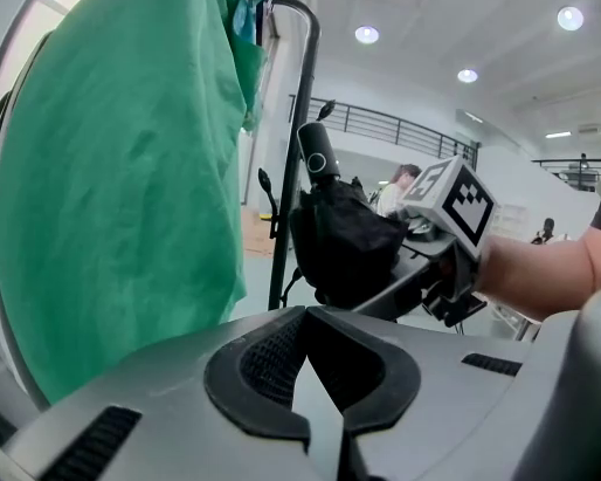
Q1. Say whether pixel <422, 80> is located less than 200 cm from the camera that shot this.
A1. no

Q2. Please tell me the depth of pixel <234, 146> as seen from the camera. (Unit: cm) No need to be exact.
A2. 14 cm

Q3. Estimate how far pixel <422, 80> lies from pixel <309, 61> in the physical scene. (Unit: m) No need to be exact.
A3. 6.41 m

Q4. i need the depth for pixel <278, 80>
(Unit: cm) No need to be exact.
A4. 293 cm

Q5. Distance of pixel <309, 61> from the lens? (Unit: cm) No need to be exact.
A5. 21 cm

